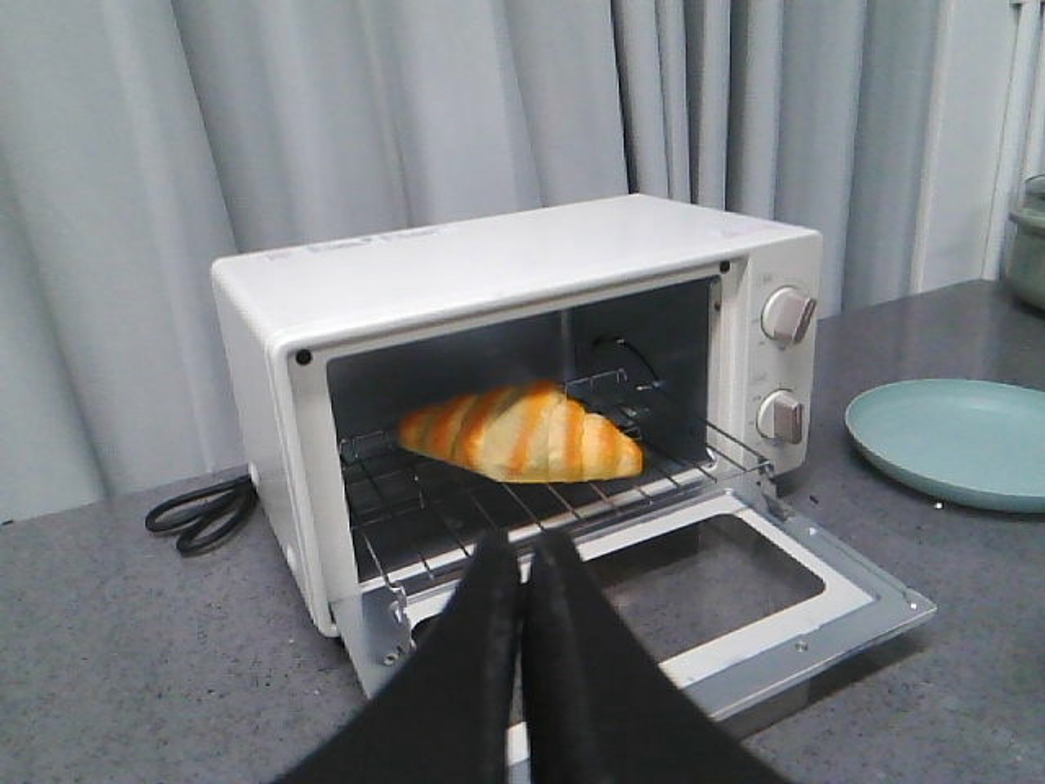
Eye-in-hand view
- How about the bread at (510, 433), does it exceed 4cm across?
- Yes
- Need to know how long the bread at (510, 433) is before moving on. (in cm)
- 14.3cm
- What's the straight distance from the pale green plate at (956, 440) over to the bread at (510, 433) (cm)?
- 39.9cm
